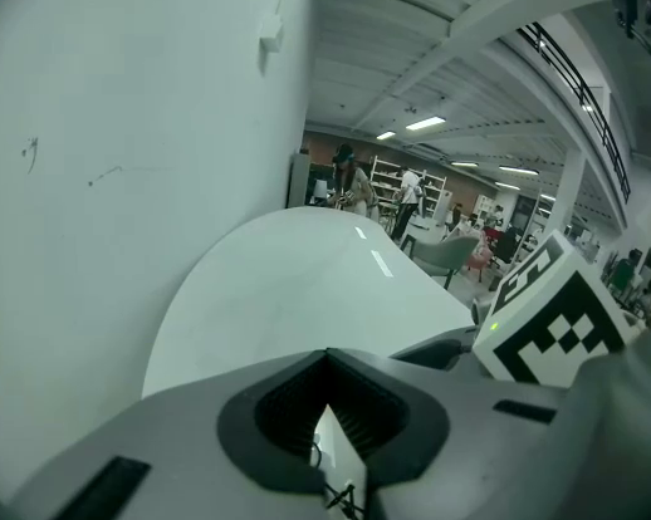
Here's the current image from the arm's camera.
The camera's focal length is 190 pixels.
<question>Estimate the distance from the camera to the spot at (302, 177).</question>
<answer>147.8 centimeters.</answer>
<question>Farther one, the spot at (415, 341) or the spot at (209, 271)?</question>
<answer>The spot at (209, 271).</answer>
<question>Estimate depth: the spot at (419, 354).</question>
<answer>16.8 centimeters.</answer>
<question>Camera-to-spot at (481, 289) range?</question>
<answer>274.2 centimeters.</answer>
<question>What's the range from the camera to the spot at (145, 255)?</question>
<answer>19.5 centimeters.</answer>
<question>Less than 32 centimeters between the lens and the spot at (234, 367)?</question>
<answer>Yes.</answer>
<question>Distance between the spot at (302, 177) and the spot at (234, 367) please</question>
<answer>152.4 centimeters.</answer>
<question>I want to know how far the spot at (145, 255) is from the spot at (481, 289).</question>
<answer>391.6 centimeters.</answer>
